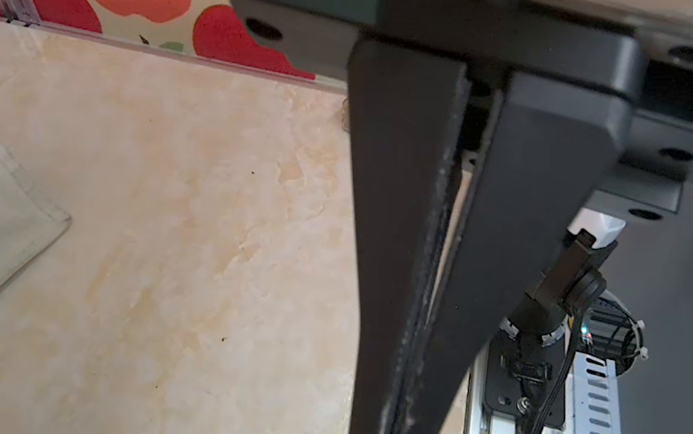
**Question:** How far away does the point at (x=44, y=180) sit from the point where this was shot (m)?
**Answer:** 0.630 m

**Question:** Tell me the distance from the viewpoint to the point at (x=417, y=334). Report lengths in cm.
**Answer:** 9.9 cm

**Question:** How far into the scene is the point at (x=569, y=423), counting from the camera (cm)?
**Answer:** 48.3 cm

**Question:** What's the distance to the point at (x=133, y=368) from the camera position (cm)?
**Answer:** 50.8 cm

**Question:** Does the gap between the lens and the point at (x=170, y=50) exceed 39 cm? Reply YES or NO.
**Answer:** YES

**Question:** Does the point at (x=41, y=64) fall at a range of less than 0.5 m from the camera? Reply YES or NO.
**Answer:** NO

